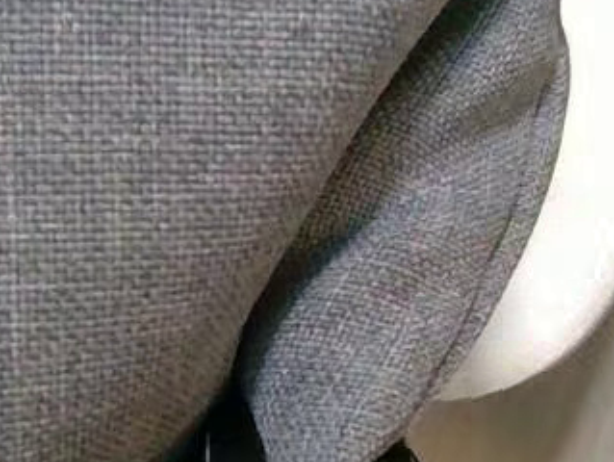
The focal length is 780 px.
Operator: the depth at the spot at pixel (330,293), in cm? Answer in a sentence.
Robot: Seen from the camera, the spot at pixel (330,293) lies at a depth of 8.7 centimeters.
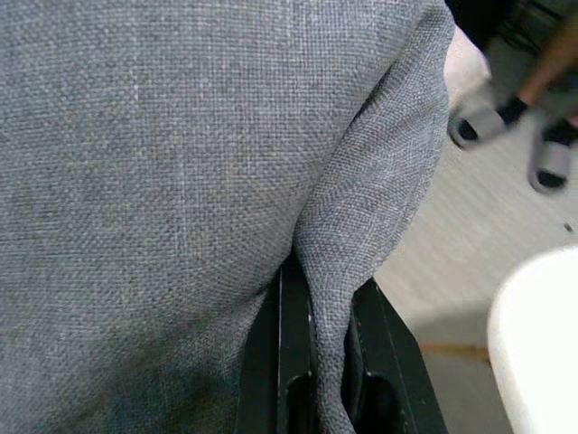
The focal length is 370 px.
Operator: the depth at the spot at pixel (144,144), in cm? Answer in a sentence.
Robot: Seen from the camera, the spot at pixel (144,144) lies at a depth of 6.1 centimeters.
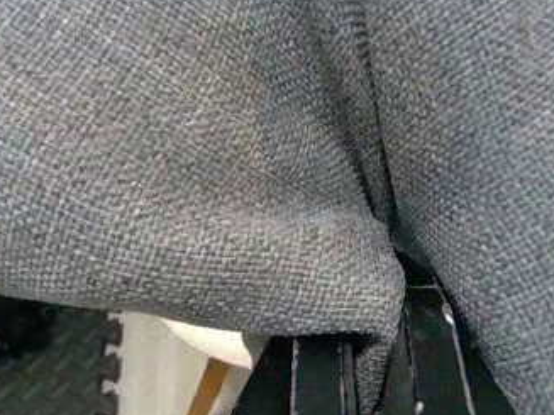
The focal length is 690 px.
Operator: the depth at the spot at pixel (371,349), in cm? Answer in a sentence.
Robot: Seen from the camera, the spot at pixel (371,349) lies at a depth of 8.1 centimeters.
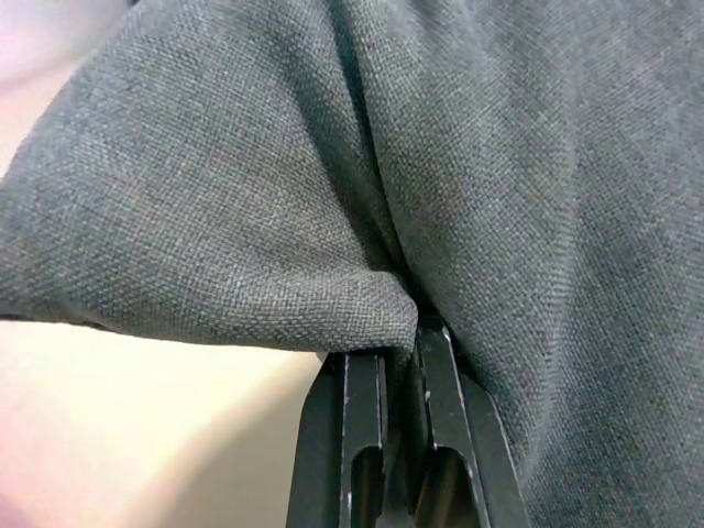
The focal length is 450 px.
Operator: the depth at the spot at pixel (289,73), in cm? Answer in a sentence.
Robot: Seen from the camera, the spot at pixel (289,73) lies at a depth of 8.1 centimeters.
